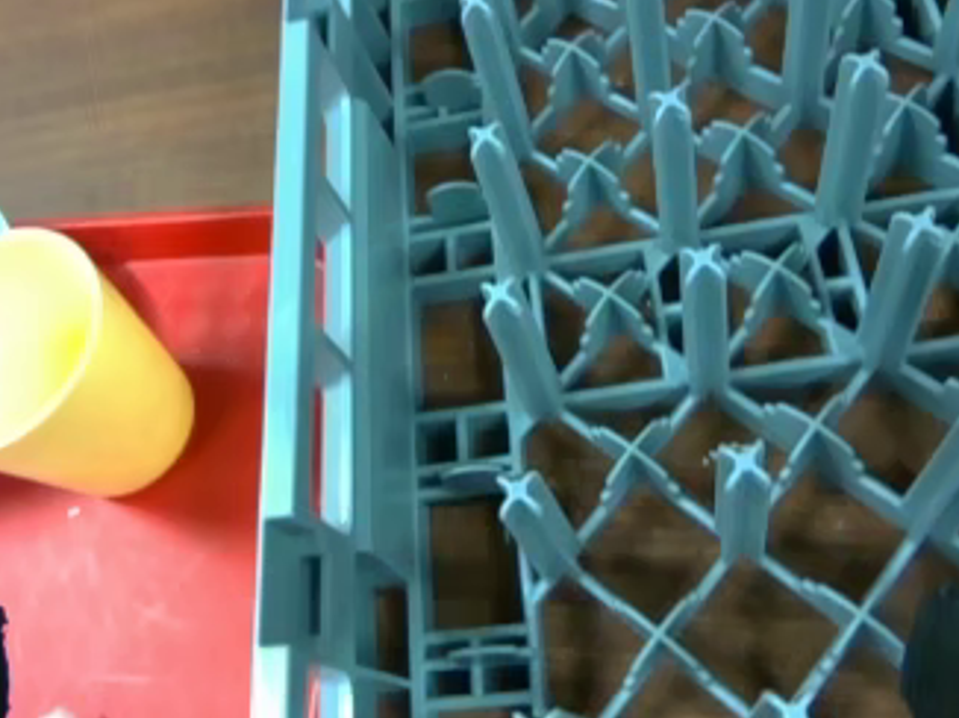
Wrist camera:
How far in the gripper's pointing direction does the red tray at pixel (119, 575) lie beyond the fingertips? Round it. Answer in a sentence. Ignoring sideways offset, the red tray at pixel (119, 575) is ahead of the fingertips along the gripper's axis by 19 cm.
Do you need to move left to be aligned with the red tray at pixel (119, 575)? Yes
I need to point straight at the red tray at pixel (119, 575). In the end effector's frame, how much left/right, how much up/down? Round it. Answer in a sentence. It's 12 cm to the left and 17 cm down in the gripper's frame.
